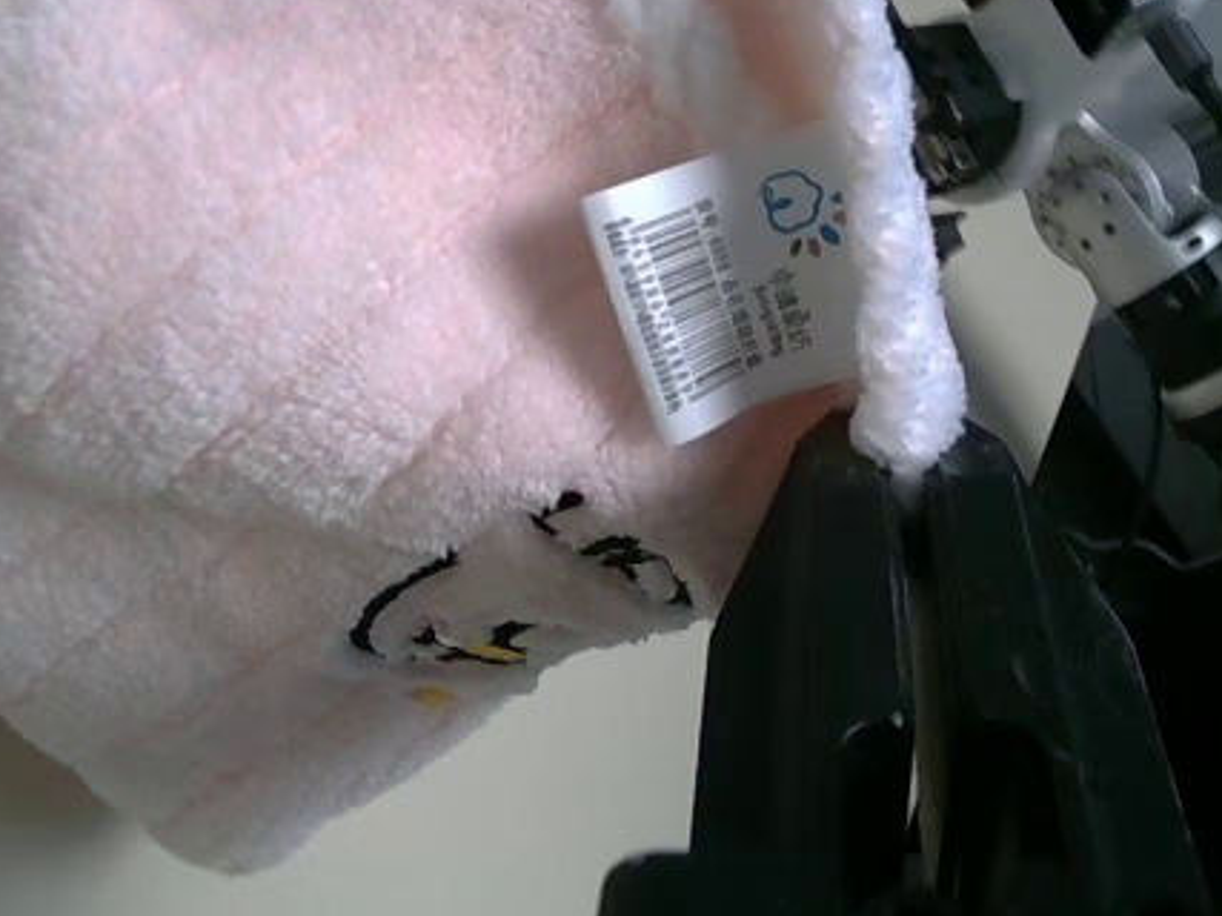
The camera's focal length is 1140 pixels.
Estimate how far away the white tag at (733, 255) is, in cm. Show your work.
True span ≈ 2.6 cm
Opposite edges: (701, 159), (780, 395)
Span in the image = √((780 - 701)² + (395 - 159)²) = 249 px
Depth = focal length × true span / span in the image = 1140 × 2.6 / 249 = 11.9 cm
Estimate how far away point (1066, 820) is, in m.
0.07
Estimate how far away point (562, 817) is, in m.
0.27
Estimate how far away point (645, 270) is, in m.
0.12
